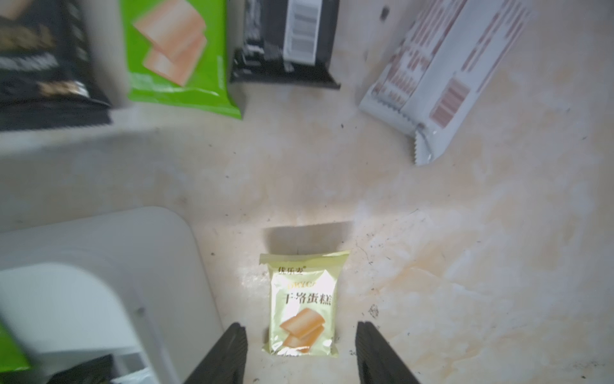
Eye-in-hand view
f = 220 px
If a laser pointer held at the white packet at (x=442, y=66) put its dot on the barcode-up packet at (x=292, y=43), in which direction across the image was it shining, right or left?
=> left
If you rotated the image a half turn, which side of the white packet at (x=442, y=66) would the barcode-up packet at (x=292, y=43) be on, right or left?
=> right
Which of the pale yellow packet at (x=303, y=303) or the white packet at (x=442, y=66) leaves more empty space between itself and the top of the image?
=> the pale yellow packet
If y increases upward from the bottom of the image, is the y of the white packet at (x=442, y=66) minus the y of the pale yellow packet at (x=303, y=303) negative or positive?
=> positive
